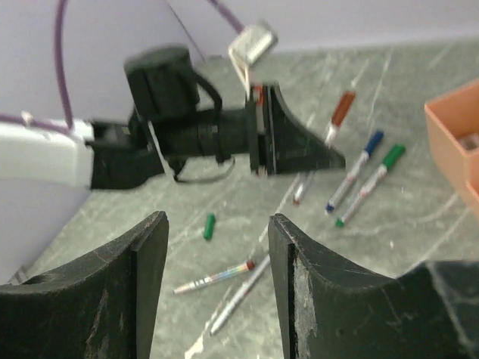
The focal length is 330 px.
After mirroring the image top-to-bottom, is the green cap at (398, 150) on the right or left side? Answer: right
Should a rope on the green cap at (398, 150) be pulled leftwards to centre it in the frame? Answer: yes
